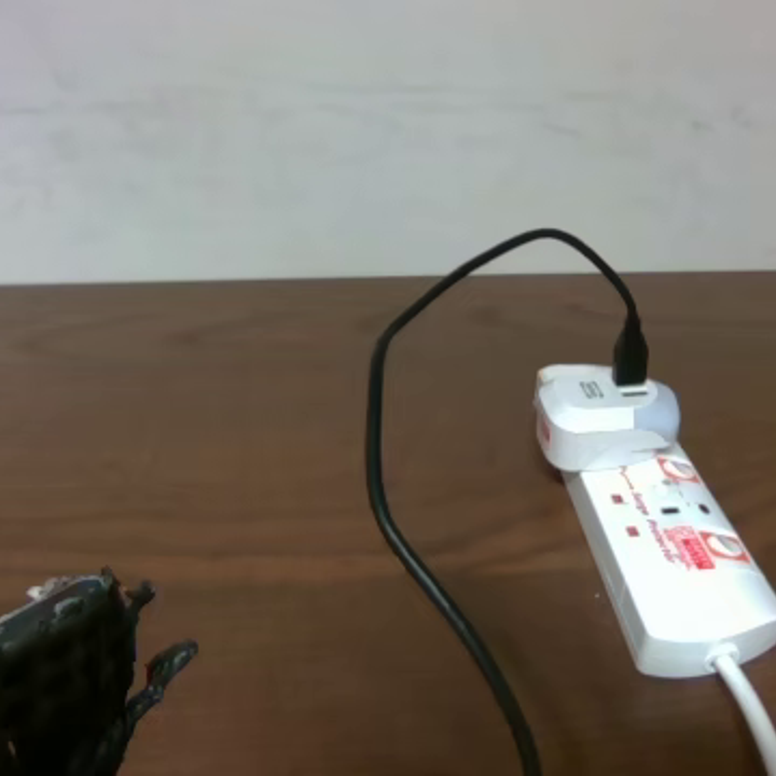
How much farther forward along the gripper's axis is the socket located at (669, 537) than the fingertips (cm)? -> About 17.3 cm.
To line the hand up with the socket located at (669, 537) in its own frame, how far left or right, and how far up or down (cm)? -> 8.5 cm right, 11.2 cm down.
